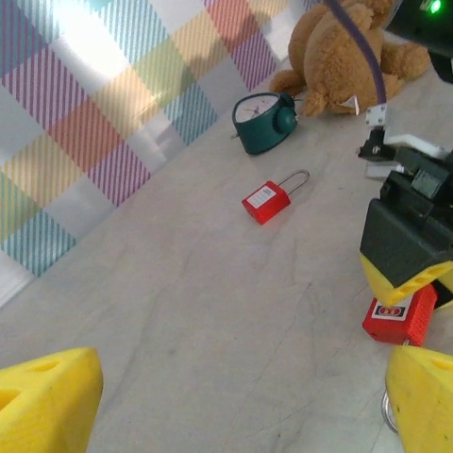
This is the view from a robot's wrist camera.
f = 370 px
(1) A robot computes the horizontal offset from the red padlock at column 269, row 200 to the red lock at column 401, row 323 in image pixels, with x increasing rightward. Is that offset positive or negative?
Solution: Positive.
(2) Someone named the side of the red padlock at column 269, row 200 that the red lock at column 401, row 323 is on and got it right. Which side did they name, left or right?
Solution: Right.
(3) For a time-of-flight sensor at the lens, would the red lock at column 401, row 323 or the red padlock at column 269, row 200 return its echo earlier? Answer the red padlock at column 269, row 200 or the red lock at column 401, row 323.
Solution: The red lock.
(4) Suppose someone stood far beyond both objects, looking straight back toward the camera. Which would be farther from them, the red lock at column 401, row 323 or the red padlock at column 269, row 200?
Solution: The red lock.
